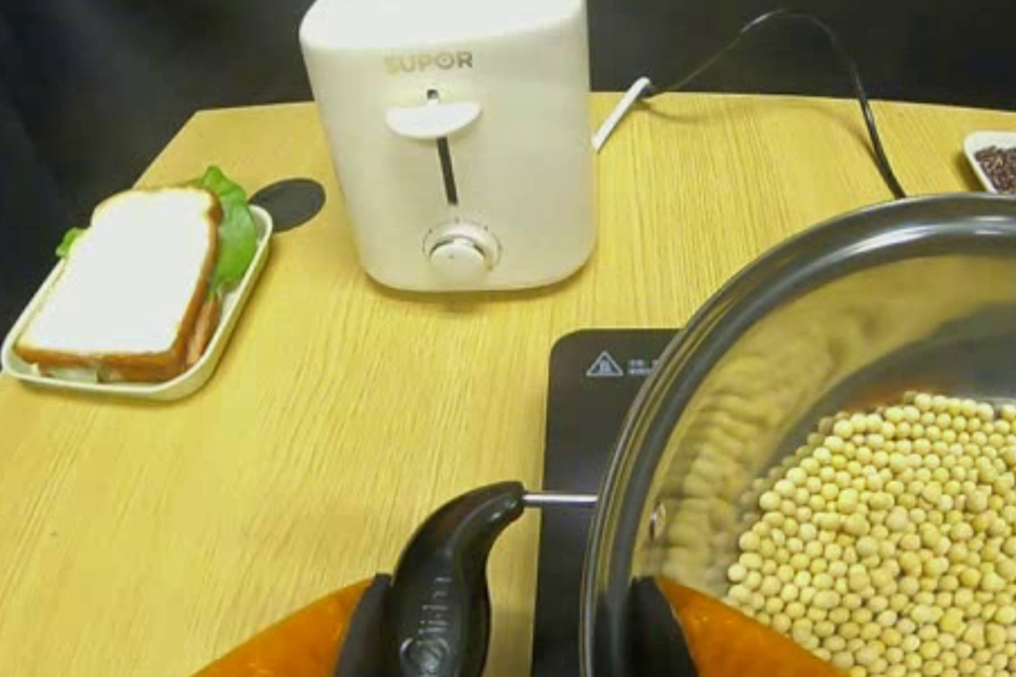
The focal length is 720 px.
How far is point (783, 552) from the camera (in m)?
0.181
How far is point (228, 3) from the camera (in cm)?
50.1
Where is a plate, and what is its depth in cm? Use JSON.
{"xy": [19, 367], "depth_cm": 30.8}
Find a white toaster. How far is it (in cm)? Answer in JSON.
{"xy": [439, 37], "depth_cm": 25.3}
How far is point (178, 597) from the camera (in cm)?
23.7
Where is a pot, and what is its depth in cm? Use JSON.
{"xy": [938, 295], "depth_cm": 19.7}
